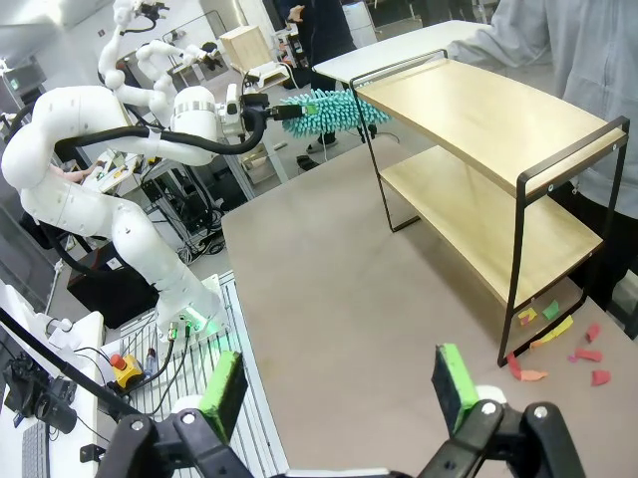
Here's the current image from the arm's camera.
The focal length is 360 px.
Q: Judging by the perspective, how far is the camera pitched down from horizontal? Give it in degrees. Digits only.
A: 40
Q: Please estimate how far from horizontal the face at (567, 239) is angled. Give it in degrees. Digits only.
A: 0
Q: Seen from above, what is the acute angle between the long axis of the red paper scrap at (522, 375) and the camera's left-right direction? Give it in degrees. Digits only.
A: 45
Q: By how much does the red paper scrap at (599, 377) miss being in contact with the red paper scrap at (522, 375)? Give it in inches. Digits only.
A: 3
